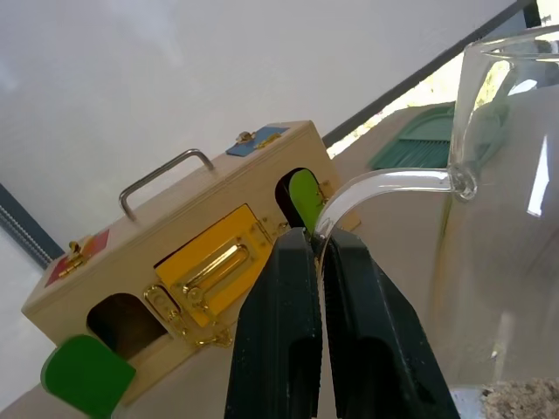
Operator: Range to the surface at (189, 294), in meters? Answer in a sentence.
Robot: Along the camera's viewing axis, the surface at (189, 294) is 0.304 m out.
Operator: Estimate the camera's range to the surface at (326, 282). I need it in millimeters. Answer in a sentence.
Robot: The camera sees the surface at (326, 282) at a depth of 82 mm.
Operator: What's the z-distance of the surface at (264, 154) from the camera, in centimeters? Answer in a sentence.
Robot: The surface at (264, 154) lies at roughly 33.0 cm from the camera.
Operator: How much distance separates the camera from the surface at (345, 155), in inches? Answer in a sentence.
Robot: The z-distance from the camera to the surface at (345, 155) is 23.1 in.
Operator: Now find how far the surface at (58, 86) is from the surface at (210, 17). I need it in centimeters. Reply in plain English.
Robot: Straight-line distance, the surface at (210, 17) to the surface at (58, 86): 29.1 cm.
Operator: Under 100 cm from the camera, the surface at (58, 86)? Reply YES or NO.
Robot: YES.
